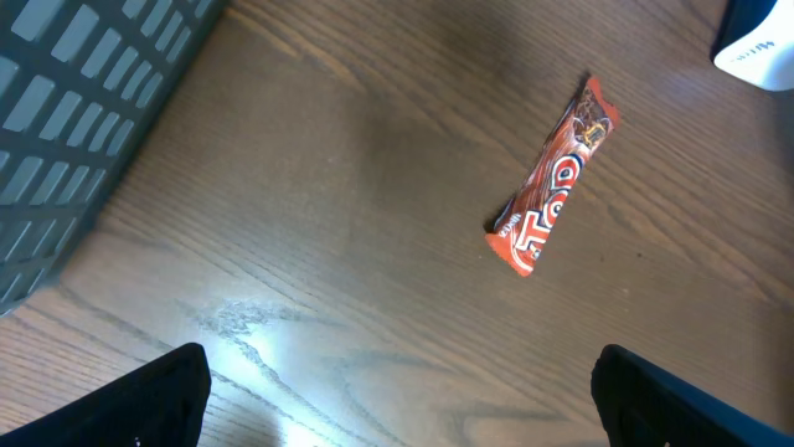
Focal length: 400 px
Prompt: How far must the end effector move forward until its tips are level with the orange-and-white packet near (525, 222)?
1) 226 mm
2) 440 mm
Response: 1

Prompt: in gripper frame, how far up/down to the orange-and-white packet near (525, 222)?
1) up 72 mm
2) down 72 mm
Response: 2

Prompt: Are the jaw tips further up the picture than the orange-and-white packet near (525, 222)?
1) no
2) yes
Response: 1

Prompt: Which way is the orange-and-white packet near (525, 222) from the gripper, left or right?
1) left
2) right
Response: 2

